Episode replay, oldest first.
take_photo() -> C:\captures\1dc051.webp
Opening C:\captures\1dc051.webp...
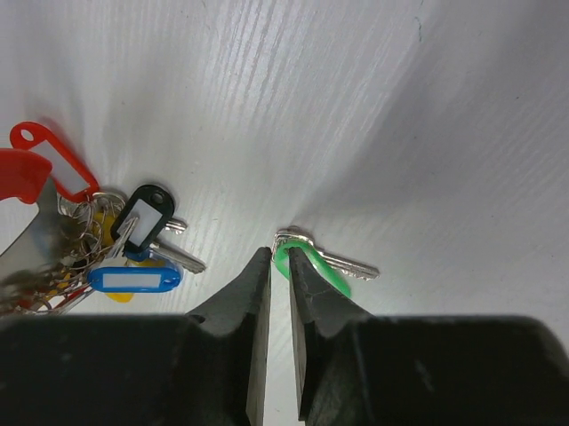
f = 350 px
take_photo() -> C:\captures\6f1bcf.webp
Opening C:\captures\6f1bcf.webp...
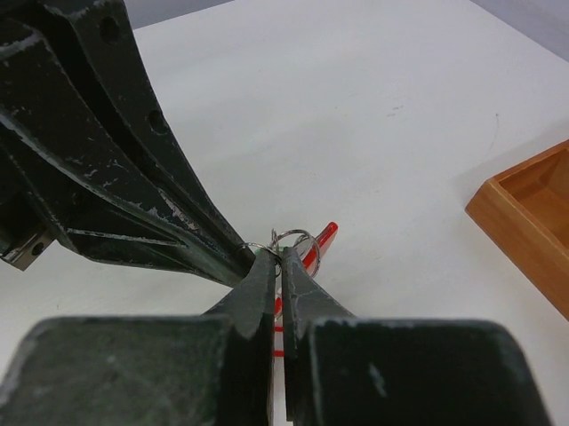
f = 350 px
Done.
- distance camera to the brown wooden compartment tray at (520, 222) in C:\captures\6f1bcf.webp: 273 mm
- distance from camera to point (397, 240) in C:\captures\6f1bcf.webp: 315 mm
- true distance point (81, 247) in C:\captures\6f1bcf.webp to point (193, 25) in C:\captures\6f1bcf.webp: 473 mm
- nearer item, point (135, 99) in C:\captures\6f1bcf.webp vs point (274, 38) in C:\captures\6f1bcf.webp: Point (135, 99) in C:\captures\6f1bcf.webp
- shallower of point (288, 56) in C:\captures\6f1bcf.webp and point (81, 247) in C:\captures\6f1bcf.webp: Point (81, 247) in C:\captures\6f1bcf.webp
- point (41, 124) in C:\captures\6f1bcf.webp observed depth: 92 mm
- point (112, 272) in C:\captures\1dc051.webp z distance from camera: 188 mm
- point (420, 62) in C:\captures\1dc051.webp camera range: 114 mm
